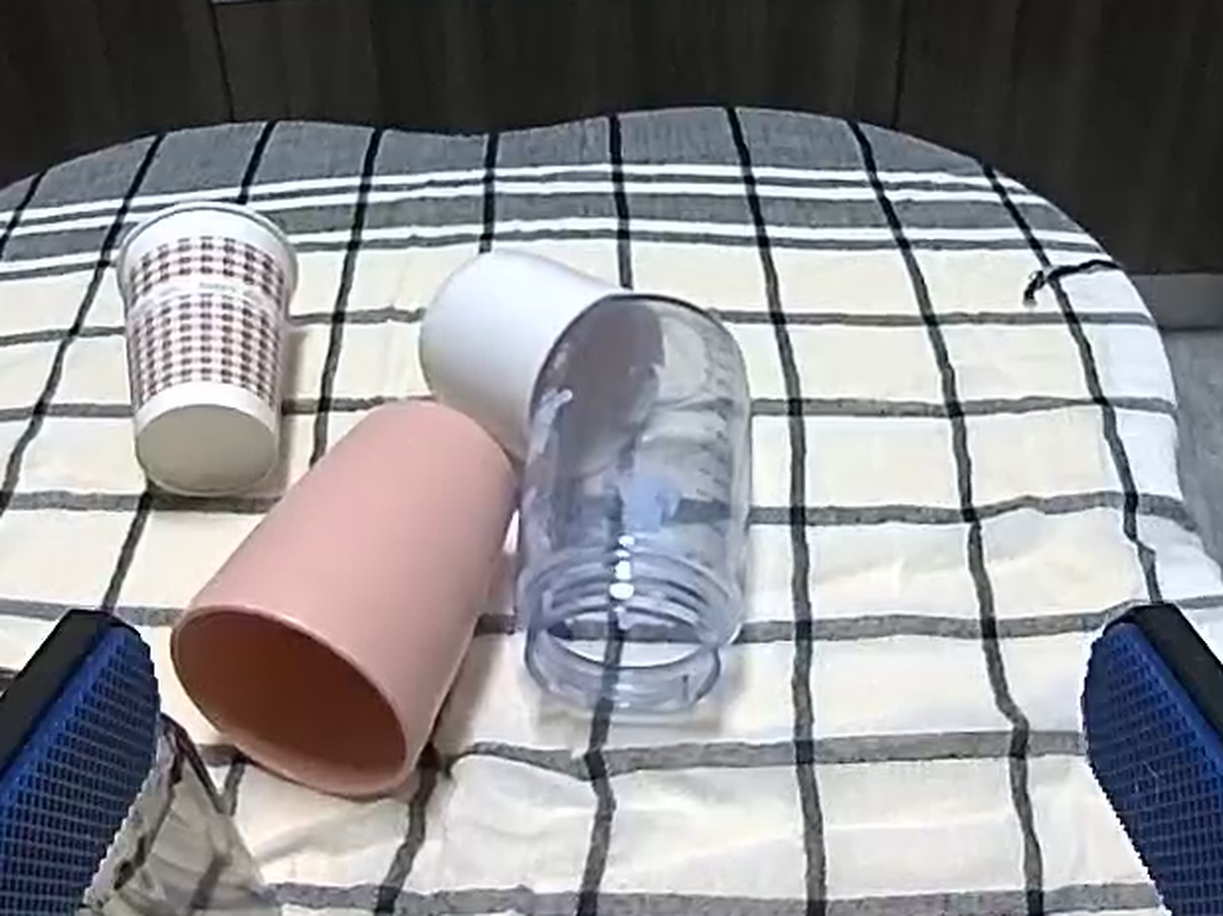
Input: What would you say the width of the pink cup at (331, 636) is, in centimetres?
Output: Approximately 6.7 centimetres
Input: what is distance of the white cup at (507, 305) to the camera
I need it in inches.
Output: Approximately 16.1 inches
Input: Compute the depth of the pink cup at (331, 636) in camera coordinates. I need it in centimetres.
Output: Approximately 28.6 centimetres
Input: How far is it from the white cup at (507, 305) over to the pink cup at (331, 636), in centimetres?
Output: Approximately 15.0 centimetres
